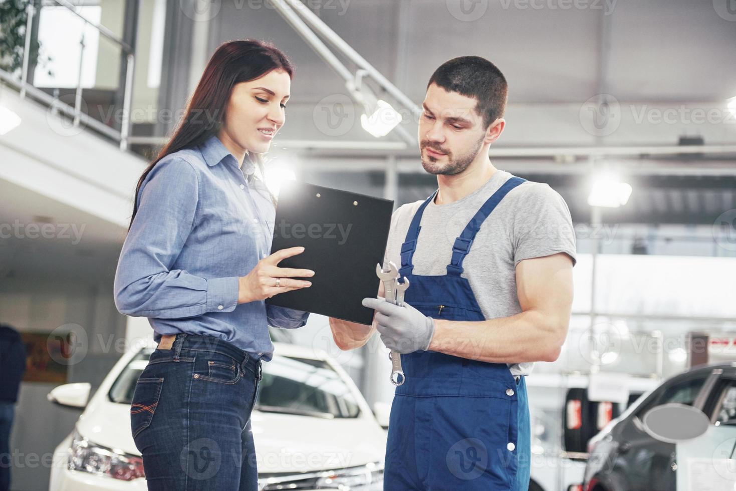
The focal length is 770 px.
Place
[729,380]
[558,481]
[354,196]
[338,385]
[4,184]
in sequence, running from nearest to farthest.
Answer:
[354,196]
[729,380]
[338,385]
[4,184]
[558,481]

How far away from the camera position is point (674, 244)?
7.71m

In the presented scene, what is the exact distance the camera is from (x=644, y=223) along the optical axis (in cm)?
783

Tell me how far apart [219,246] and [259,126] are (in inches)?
12.0

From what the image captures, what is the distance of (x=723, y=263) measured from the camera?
7543 mm

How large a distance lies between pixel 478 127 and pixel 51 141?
451cm

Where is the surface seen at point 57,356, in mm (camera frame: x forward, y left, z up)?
(9094, 3663, -1314)

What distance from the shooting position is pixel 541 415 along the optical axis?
748 cm

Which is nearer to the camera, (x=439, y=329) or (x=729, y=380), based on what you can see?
(x=439, y=329)

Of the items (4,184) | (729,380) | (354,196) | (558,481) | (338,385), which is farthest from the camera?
(558,481)

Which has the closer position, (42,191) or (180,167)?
(180,167)

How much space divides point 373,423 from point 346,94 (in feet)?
17.1

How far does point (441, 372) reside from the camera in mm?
1721

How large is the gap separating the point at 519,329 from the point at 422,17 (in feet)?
24.0

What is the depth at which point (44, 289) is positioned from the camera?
32.3 ft

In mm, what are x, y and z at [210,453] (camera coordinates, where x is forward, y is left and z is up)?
(1523, 311, -410)

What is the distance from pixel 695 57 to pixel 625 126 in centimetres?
99

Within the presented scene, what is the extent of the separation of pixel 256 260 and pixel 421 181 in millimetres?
6616

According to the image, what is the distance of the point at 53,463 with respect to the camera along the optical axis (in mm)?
3916

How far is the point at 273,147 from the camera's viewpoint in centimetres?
219

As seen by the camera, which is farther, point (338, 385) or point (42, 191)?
point (42, 191)

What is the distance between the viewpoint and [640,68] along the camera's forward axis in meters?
7.98

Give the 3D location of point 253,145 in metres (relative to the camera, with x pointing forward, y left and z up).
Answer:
(1.79, 0.27, 0.23)
